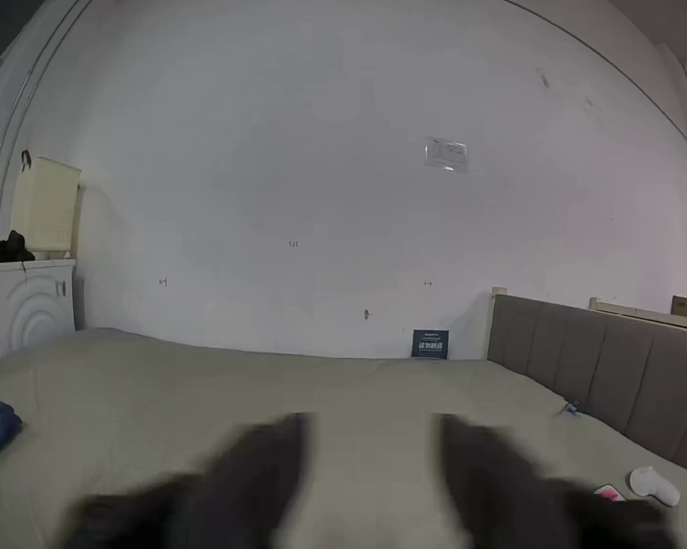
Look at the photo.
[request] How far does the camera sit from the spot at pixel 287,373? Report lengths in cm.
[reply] About 89.4 cm from the camera.
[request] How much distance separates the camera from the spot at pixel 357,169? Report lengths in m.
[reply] Its depth is about 1.175 m.
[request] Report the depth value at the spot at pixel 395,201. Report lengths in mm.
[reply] I'd say 1187 mm.
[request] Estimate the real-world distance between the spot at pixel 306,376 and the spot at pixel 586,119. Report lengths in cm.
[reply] Just about 236.6 cm.
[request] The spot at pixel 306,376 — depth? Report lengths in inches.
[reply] Roughly 35.0 in.
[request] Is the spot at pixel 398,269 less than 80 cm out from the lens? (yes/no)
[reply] no
